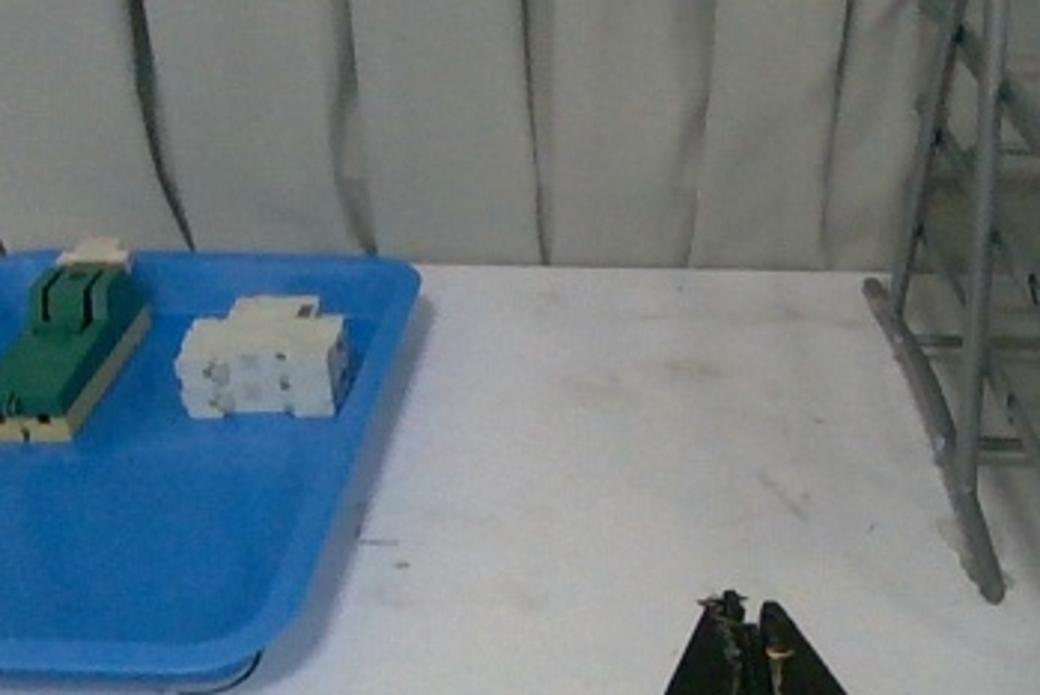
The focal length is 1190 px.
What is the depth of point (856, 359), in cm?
66.6
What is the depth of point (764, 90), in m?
0.668
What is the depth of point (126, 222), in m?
0.727
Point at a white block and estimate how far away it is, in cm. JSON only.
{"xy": [266, 359], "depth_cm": 58.6}
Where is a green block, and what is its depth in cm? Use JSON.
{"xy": [61, 347], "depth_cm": 60.8}
